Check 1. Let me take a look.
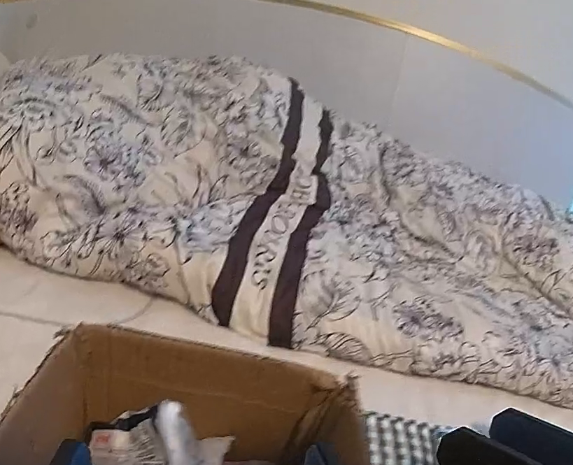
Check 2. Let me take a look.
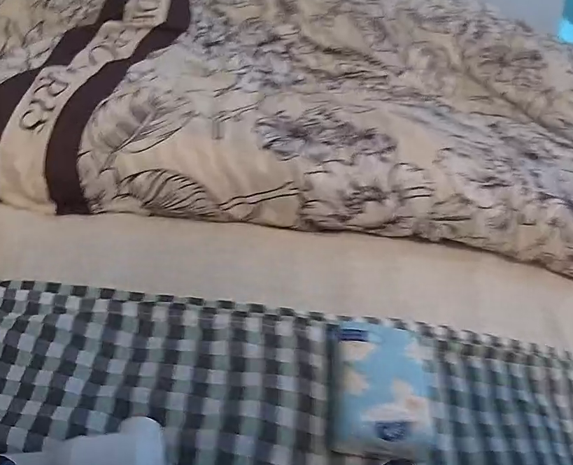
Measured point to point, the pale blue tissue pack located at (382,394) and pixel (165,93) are 32.4 centimetres apart.
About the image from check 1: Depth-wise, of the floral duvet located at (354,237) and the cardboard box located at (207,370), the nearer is the cardboard box.
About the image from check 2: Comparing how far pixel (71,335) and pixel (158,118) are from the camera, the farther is pixel (158,118).
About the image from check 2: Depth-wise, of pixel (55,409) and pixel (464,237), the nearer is pixel (55,409).
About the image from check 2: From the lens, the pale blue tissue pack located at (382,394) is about 19.8 centimetres away.
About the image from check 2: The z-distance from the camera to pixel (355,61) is 55.1 centimetres.
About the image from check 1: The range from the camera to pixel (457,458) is 12.4 centimetres.
